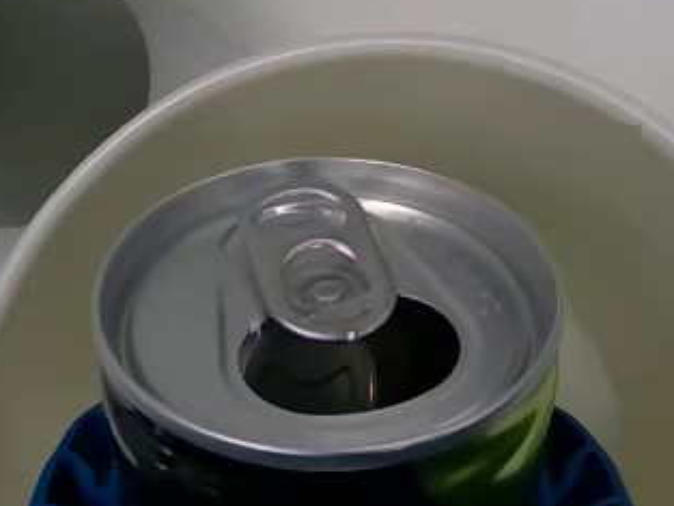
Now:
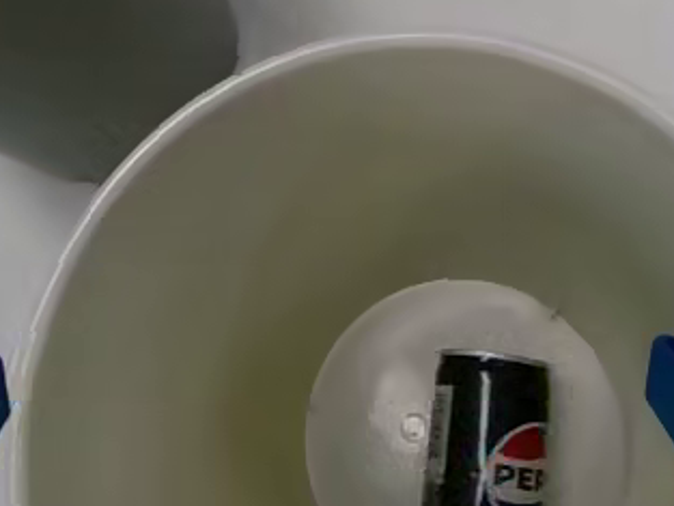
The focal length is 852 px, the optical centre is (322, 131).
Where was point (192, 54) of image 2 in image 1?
[95, 74]
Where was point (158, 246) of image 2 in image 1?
[79, 317]
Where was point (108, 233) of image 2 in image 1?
[16, 322]
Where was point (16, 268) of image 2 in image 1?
out of view
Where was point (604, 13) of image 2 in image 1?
out of view
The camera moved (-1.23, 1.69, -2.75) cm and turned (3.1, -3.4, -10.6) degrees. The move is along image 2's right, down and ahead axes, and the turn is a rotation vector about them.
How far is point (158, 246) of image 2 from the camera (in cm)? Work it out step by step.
In image 1: (79, 317)
Lens distortion: small
Corrected for the turn = (79, 317) rotated by (-3.1, 3.4, 10.6) degrees = (96, 319)
Disparity in y = 319 - 246 = 73 px
Pixels from centre = 319 - 131 = 188 px
Depth = (focal length * move down - pixels from centre * move ahead) / disparity = (852 * 1.69 - 188 * (-2.75)) / 73 = (1439.88 - (-517)) / 73 = 1956.88 / 73 = 26.8 cm
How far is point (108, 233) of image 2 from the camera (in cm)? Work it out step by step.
In image 1: (16, 322)
Lens distortion: small
Corrected for the turn = (16, 322) rotated by (-3.1, 3.4, 10.6) degrees = (35, 312)
Disparity in y = 312 - 233 = 79 px
Pixels from centre = 312 - 131 = 181 px
Depth = (focal length * move down - pixels from centre * move ahead) / disparity = (852 * 1.69 - 181 * (-2.75)) / 79 = (1439.88 - (-497.75)) / 79 = 1937.63 / 79 = 24.5 cm
